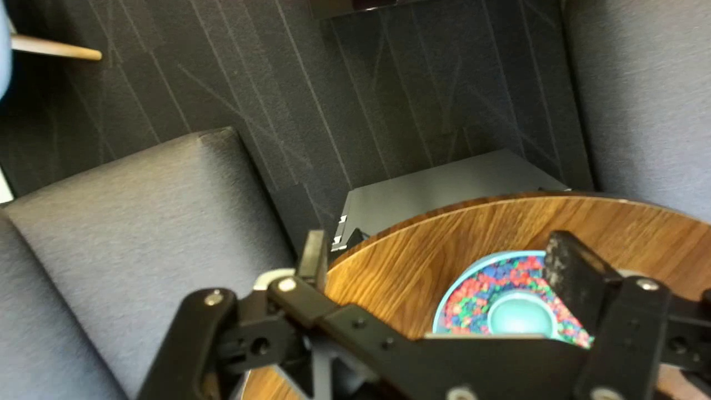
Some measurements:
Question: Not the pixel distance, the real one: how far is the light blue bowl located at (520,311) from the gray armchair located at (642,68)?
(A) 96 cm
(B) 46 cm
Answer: (A)

